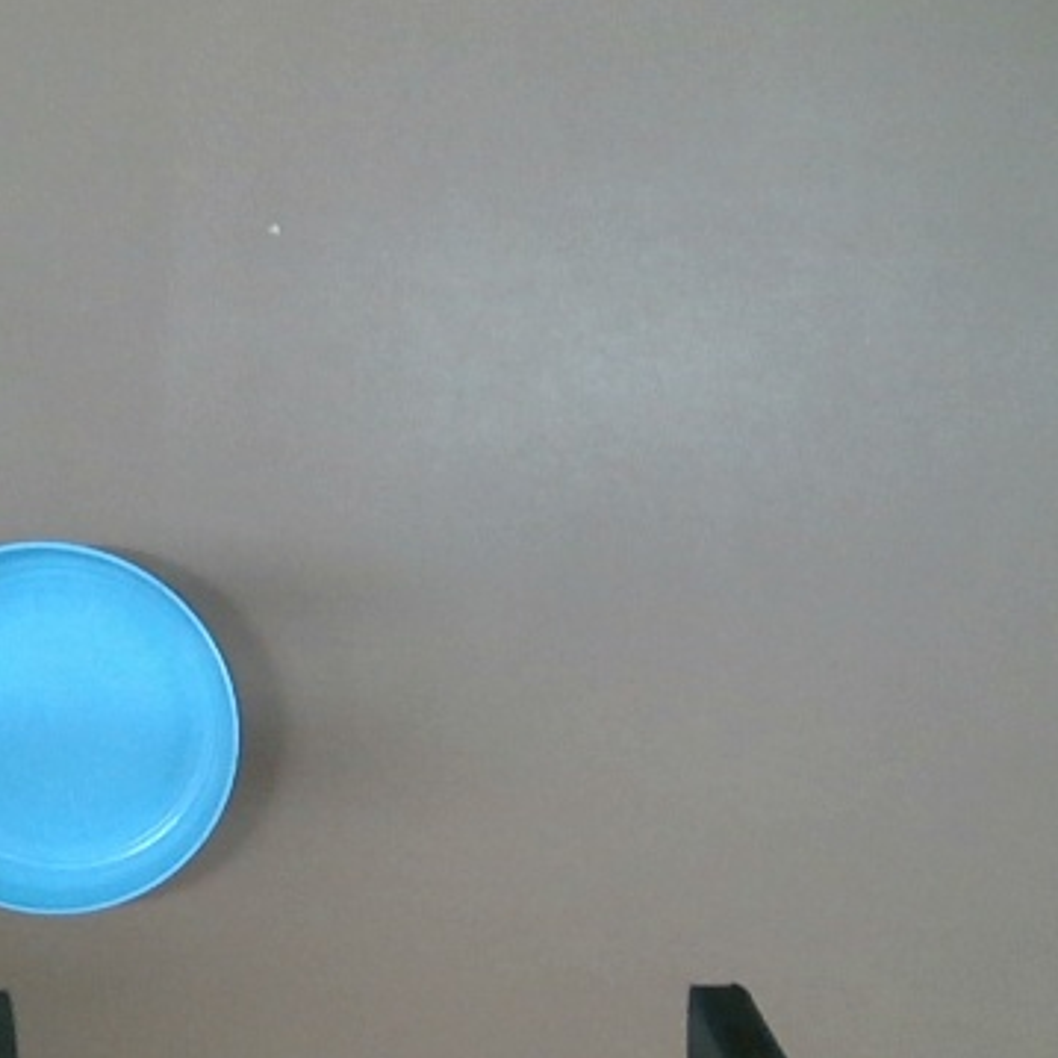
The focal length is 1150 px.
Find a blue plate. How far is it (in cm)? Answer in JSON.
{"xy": [45, 694], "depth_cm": 60.3}
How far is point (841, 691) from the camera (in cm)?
61.9
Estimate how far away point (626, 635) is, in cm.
61.2
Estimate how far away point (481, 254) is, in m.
0.585
